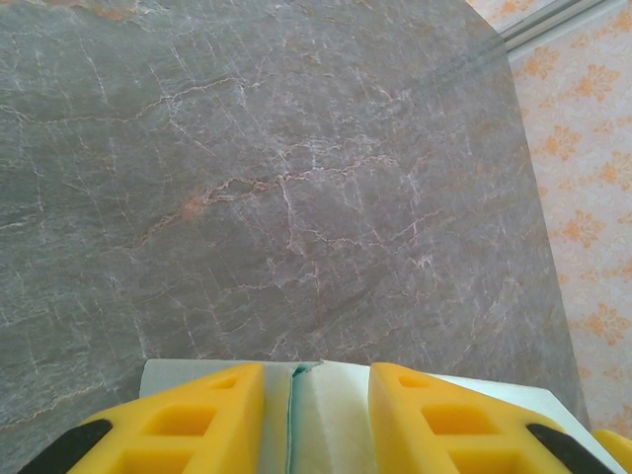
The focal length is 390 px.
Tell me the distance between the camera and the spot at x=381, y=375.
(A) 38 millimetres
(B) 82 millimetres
B
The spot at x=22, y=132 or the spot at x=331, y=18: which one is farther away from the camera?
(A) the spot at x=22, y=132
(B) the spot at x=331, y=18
B
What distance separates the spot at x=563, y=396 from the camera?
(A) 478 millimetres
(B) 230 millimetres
A
